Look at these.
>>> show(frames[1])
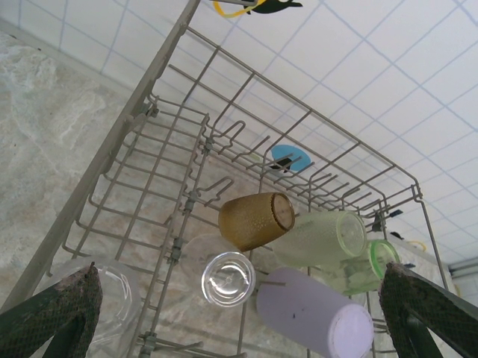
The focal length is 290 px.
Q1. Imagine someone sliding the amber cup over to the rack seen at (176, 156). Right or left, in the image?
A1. left

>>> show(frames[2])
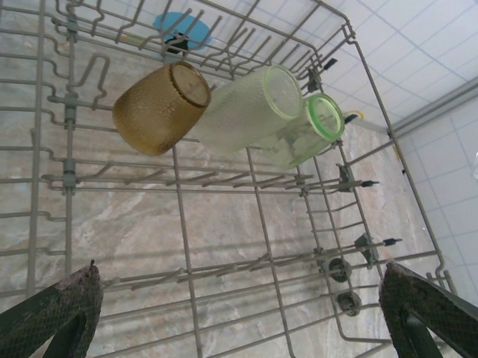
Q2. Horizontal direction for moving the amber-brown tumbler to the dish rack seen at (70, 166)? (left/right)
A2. left

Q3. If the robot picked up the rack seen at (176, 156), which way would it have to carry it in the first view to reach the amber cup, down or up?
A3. down

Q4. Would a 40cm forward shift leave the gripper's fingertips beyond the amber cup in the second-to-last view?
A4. Yes.

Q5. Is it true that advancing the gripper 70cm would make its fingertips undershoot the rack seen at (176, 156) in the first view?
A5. No.

